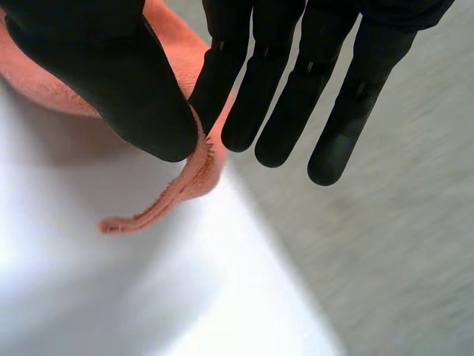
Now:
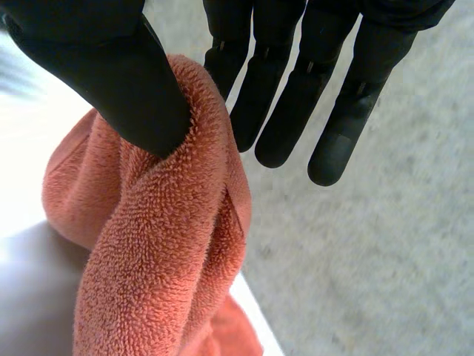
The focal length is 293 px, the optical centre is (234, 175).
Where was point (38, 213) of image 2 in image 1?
hidden
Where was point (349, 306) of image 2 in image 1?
[339, 190]
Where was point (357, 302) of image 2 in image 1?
[346, 186]
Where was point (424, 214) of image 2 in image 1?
[410, 93]
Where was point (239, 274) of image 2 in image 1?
[235, 173]
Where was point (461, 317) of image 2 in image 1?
[444, 185]
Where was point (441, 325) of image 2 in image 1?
[425, 196]
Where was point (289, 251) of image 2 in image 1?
hidden
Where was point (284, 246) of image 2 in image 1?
hidden
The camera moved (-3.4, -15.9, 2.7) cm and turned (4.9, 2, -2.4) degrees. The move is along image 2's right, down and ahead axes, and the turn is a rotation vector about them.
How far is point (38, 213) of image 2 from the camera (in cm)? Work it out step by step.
In image 1: hidden, so can't triangulate
Estimated depth ≈ 29.9 cm
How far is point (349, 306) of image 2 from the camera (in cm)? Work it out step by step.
In image 1: (339, 190)
Lens distortion: small
Corrected for the turn = (339, 190) rotated by (-4.9, -2, 2.4) degrees = (327, 219)
Disparity in y = 219 − 306 = -87 px
Pixels from centre = 219 − 175 = 44 px
Depth = (focal length × move down − pixels from centre × move ahead) ÷ disparity = (293 × (-15.9) − 44 × 2.7) ÷ (-87) = (-4658.7 − 118.8) ÷ (-87) = -4777.5 ÷ (-87) = 54.9 cm
